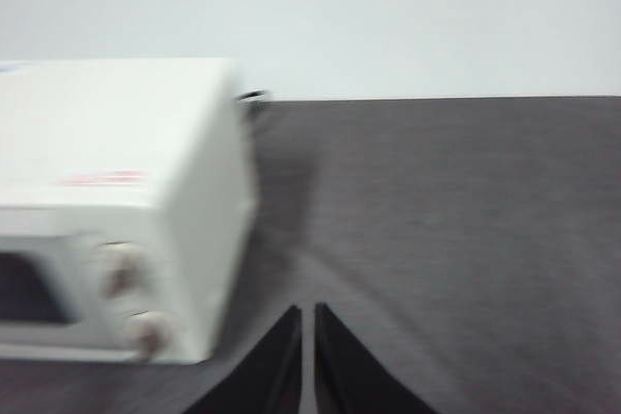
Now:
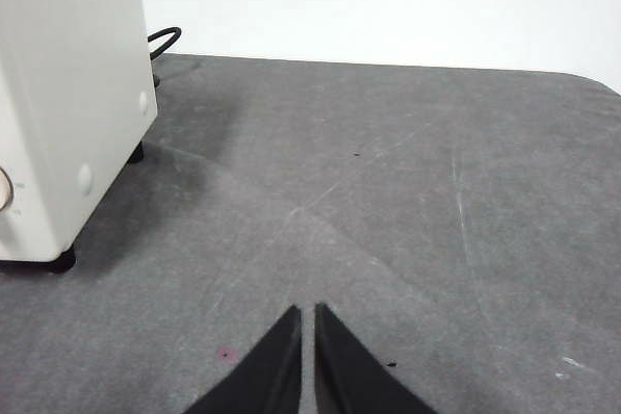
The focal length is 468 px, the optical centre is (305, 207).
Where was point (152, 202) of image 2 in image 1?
[253, 284]
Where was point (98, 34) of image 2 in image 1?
[213, 194]
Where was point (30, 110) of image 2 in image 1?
[183, 286]
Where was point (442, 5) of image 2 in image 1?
[500, 43]
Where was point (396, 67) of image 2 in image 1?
[456, 98]
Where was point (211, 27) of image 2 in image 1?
[285, 77]
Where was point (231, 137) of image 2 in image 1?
[308, 207]
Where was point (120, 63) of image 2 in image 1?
[226, 197]
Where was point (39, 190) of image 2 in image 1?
[190, 327]
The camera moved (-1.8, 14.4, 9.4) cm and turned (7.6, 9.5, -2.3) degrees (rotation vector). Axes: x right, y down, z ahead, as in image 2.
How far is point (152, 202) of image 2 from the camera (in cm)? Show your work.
In image 1: (253, 284)
Lens distortion: small
Without the rotation = (253, 284) rotated by (-7.6, -9.5, 2.3) degrees = (164, 350)
Shift in y = 350 - 202 = 148 px
Pixels from centre = 350 - 207 = 143 px
Depth = (focal length * move down - pixels from centre * move ahead) / shift = (468 * 14.4 - 143 * 9.4) / 148 = (6739.2 - 1344.2) / 148 = 5395 / 148 = 36.5 cm
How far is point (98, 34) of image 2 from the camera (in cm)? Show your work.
In image 1: (213, 194)
Lens distortion: small
Without the rotation = (213, 194) rotated by (-7.6, -9.5, 2.3) degrees = (128, 252)
Shift in y = 252 - 34 = 218 px
Pixels from centre = 252 - 207 = 45 px
Depth = (focal length * move down - pixels from centre * move ahead) / shift = (468 * 14.4 - 45 * 9.4) / 218 = (6739.2 - 423) / 218 = 6316.2 / 218 = 29.0 cm
